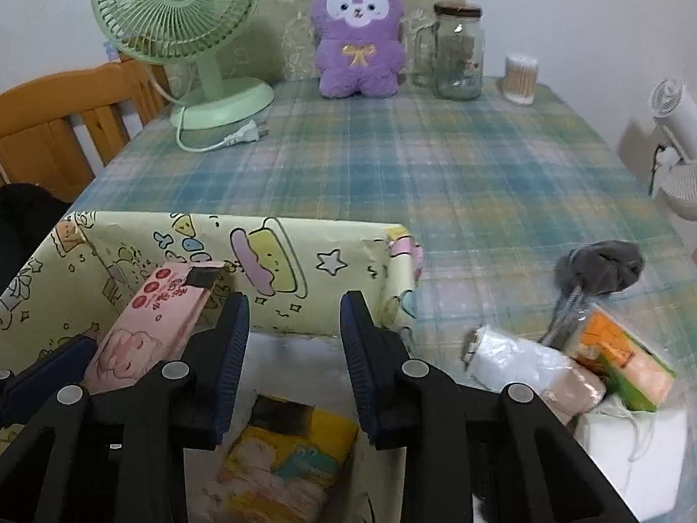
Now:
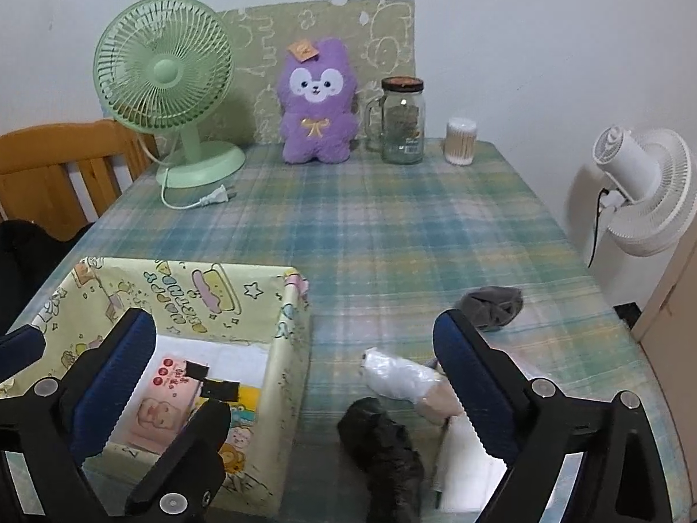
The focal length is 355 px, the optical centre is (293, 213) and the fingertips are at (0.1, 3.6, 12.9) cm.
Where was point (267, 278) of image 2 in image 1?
[356, 242]
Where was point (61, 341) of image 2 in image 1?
[35, 337]
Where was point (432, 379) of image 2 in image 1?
[561, 365]
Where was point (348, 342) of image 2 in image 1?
[441, 316]
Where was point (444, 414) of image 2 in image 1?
[573, 411]
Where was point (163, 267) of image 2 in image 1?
[183, 224]
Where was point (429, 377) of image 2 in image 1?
[557, 363]
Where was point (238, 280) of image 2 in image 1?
[307, 246]
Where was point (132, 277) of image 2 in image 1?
[137, 240]
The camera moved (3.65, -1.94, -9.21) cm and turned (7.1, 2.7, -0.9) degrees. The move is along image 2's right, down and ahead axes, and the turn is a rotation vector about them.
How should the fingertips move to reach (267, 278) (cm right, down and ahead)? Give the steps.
Match in image 1: (356, 242)
Lens distortion: small
Corrected for the turn = (356, 242) rotated by (-7.1, -2.7, 0.9) degrees = (339, 287)
Shift in x = 339 − 267 = 72 px
Pixels from centre = 339 − 293 = 46 px
Depth = (focal length × move right − pixels from centre × move ahead) / shift = (355 × 3.65 − 46 × (-9.21)) / 72 = (1295.75 − (-423.66)) / 72 = 1719.41 / 72 = 23.9 cm
Right of the camera = (x − centre x) × depth / focal length = (267 − 293) × 23.9 / 355 = -1.8 cm
Down from the camera = (y − centre y) × depth / focal length = (278 − 213) × 23.9 / 355 = 4.4 cm
From the fingertips = (right, down, depth) − fingertips = (-1.8, 4.4, 23.9) − (0.1, 3.6, 12.9) = (-1.9, 0.8, 11.0) cm
If I closed now, would that point be between the fingertips? no
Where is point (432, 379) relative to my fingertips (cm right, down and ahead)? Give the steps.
Match in image 1: (561, 365)
Lens distortion: too large to triangulate
Estimated depth ≈ 22.7 cm
Right of the camera ≈ 10.3 cm
Down from the camera ≈ 12.2 cm
From the fingertips = (right, down, depth) − fingertips = (10.3, 12.2, 22.7) − (0.1, 3.6, 12.9) = (10.2, 8.6, 9.8) cm
If I closed now, would that point be between the fingertips? no
